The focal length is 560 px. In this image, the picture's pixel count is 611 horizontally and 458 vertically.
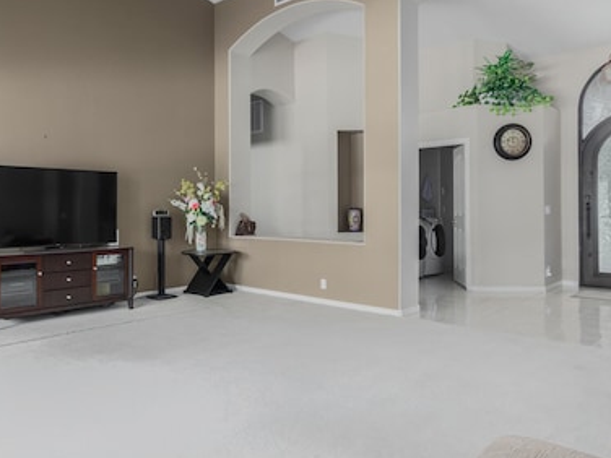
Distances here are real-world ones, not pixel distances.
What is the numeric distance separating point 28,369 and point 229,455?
189 centimetres

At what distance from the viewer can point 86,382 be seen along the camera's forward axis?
3.36m

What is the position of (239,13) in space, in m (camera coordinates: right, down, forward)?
(-0.81, -2.62, 6.69)

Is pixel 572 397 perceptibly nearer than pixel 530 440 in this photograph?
No

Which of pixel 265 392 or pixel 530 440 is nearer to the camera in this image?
pixel 530 440

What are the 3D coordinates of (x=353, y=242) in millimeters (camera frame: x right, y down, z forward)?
(466, 137, 5885)

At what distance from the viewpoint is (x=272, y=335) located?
185 inches

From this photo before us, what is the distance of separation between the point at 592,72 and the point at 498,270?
2879 millimetres

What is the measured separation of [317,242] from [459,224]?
2.59m

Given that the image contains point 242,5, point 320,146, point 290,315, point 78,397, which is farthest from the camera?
point 320,146

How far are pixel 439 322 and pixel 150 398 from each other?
10.1ft

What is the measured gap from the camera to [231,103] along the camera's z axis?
6.86 m

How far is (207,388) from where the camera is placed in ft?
10.9

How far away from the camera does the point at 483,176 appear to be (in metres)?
7.47

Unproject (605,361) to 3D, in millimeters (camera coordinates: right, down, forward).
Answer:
(2009, 897, 4201)

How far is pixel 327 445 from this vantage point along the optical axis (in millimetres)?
2631

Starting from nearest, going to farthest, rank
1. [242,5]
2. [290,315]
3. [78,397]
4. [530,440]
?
1. [530,440]
2. [78,397]
3. [290,315]
4. [242,5]

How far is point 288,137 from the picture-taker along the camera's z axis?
839 centimetres

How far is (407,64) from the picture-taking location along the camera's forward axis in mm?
5541

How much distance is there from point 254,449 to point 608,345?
3327mm

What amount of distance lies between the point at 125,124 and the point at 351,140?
359 centimetres

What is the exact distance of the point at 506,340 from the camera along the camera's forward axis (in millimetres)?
4736

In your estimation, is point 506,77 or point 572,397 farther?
point 506,77
